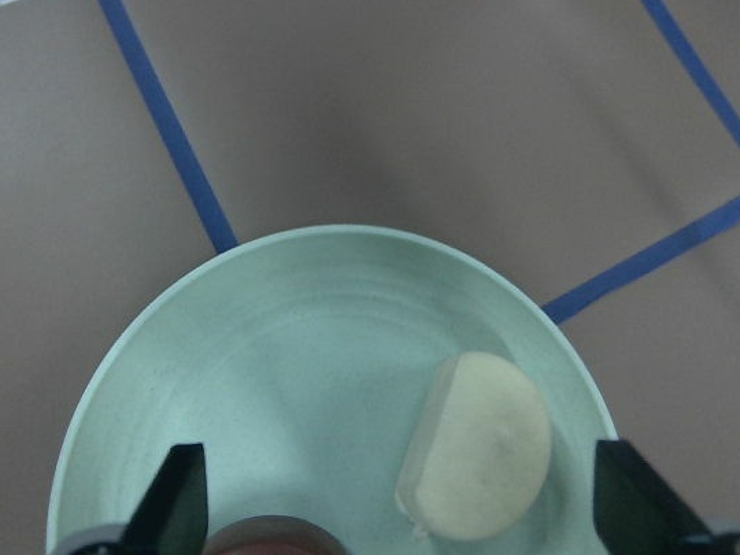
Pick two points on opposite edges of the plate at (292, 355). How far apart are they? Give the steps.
Physical size ≈ 18.3 cm
Edge pixels: (88, 385), (599, 394)
Size in pixels = √((599 − 88)² + (394 − 385)²) = 511 px
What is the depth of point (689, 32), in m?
0.325
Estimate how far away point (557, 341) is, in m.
0.242
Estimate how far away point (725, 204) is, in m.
0.296
